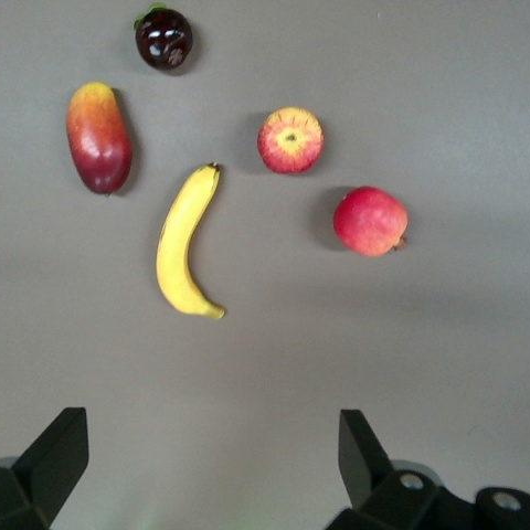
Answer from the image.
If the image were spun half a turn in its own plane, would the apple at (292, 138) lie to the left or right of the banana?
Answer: Left
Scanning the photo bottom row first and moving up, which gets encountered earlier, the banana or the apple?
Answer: The banana
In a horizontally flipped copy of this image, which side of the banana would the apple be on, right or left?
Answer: Left
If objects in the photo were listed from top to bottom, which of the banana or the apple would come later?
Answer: The banana
